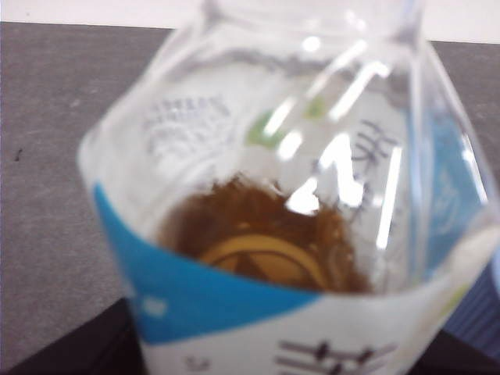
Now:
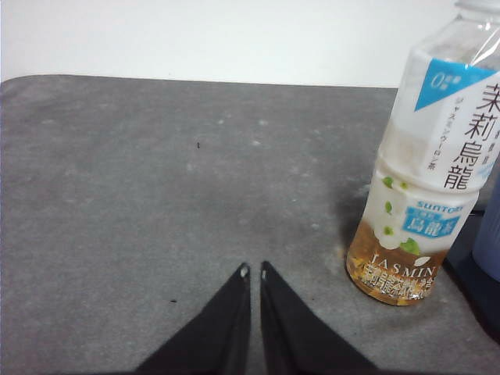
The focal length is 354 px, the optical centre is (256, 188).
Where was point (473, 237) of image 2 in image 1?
hidden
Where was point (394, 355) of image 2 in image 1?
out of view
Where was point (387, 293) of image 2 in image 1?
out of view
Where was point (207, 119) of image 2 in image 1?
[55, 99]
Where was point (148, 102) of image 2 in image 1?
out of view
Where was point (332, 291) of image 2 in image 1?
out of view
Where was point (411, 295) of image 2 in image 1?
out of view
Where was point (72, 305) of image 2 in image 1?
out of view
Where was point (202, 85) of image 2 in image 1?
[75, 32]
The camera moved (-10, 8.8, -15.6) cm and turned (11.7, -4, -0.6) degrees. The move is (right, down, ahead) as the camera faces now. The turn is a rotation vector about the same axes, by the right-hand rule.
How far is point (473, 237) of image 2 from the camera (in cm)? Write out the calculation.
Same point in image 1: hidden, so can't triangulate
Depth by eye ≈ 32.7 cm
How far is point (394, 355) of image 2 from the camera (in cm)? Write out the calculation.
Same point in image 1: out of view, so can't triangulate
Depth by eye ≈ 23.0 cm
